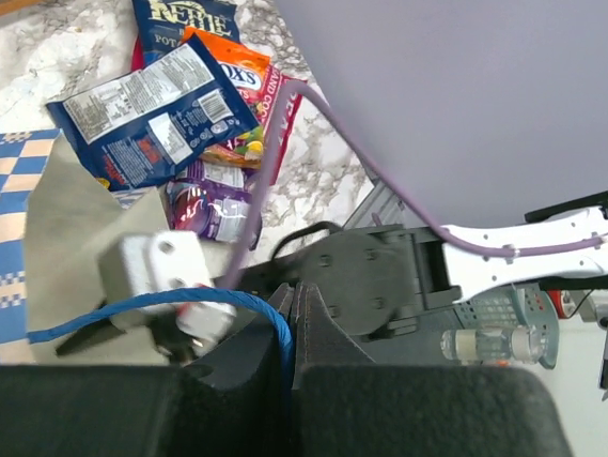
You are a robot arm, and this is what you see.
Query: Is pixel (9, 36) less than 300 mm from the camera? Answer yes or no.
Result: no
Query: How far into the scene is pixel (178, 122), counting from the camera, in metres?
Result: 0.491
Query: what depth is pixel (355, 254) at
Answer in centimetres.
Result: 23.5
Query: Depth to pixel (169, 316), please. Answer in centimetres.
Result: 19.8
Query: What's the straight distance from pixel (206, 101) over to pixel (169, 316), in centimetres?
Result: 35.8
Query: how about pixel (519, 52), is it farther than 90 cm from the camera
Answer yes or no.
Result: no
